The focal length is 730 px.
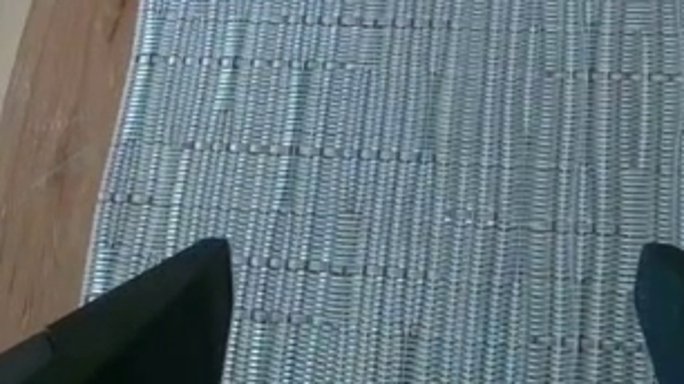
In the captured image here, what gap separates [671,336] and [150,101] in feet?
0.392

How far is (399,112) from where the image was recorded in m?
0.155

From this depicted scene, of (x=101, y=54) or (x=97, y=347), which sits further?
(x=101, y=54)

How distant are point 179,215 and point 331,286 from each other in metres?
0.037

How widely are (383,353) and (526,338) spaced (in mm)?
28

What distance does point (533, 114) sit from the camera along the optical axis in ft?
0.492

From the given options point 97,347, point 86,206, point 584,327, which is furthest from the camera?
point 86,206

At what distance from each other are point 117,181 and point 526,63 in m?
0.093

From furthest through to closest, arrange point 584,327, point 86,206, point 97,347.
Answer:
point 86,206 > point 584,327 > point 97,347

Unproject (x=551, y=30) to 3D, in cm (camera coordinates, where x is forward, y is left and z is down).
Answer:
(15.3, -4.5, -3.5)

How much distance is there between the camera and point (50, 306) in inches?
6.31

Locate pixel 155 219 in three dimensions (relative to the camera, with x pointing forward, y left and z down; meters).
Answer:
(0.160, 0.040, 0.006)

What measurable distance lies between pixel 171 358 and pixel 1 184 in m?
0.106

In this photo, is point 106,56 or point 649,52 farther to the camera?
point 106,56

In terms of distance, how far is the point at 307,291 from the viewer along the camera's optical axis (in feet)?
0.495

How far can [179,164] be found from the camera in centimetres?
16.2

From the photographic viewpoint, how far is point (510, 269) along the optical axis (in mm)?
144

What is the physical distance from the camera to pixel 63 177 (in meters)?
0.166

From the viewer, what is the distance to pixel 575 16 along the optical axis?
15.3 cm

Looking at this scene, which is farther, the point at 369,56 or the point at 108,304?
the point at 369,56

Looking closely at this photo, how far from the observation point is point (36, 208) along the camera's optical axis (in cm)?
16.6

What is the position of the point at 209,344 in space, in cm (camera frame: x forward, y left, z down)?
(9.5, 1.7, 2.0)

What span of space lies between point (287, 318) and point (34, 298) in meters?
0.056
